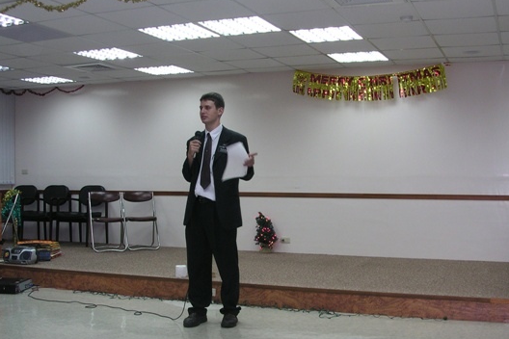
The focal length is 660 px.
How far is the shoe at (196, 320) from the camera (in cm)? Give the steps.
Edges: (182, 322), (207, 317)
True size across the view ≈ 19.1 cm
Size in pixels = √((207 - 182)² + (322 - 317)²) = 25 px
Depth = focal length × true size / size in pixels = 660 × 19.1 / 25 = 504.2 cm
